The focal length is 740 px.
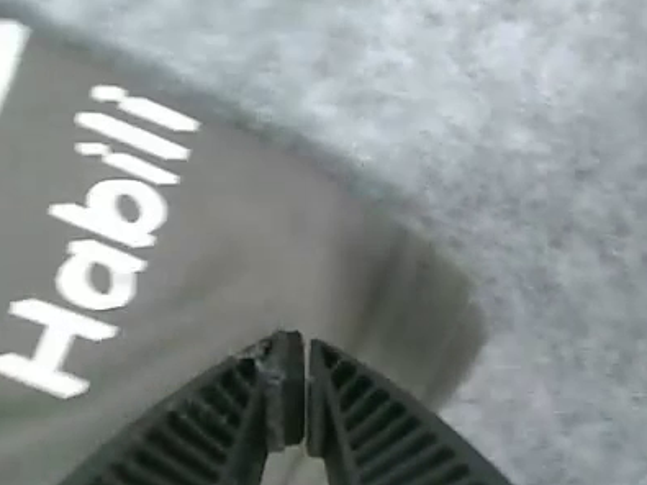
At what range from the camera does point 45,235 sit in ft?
0.491

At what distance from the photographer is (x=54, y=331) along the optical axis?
154 mm

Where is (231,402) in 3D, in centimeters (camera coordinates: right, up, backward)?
(-1.4, -2.4, -11.4)

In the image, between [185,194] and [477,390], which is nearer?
[185,194]

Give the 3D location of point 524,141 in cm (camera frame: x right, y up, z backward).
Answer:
(4.5, 2.3, -16.4)

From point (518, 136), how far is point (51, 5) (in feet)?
0.331

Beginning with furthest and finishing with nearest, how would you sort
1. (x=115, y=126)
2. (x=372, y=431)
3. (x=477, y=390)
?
(x=477, y=390) → (x=115, y=126) → (x=372, y=431)

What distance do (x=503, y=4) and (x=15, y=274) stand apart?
0.116 m

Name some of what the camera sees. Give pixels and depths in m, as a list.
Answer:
- shirt (61, 335): 0.155 m

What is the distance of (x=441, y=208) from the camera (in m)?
0.165

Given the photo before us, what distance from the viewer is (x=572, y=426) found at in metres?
0.181

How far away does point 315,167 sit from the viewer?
15.7 cm

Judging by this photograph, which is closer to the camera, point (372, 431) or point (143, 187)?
point (372, 431)

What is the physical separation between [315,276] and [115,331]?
0.043m

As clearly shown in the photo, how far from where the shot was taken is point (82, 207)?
149 mm

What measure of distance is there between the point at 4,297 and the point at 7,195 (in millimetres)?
21

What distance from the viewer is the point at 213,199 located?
0.151 m

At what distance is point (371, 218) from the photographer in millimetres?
159
